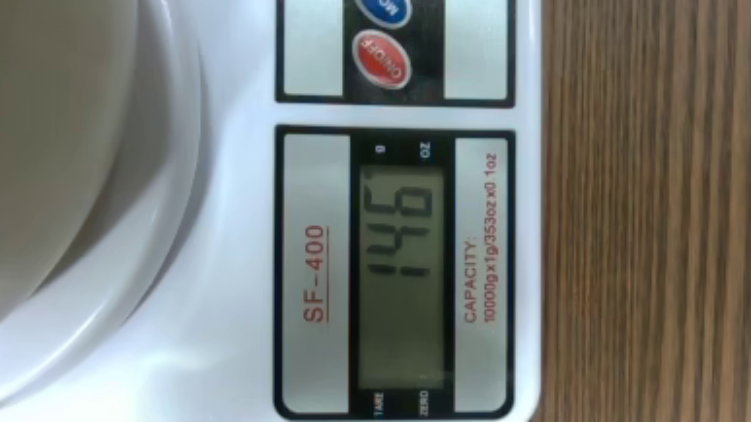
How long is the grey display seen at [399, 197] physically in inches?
About 2.0 in

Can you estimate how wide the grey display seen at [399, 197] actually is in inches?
About 0.8 in

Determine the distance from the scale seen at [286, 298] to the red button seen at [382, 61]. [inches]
About 2.3 in

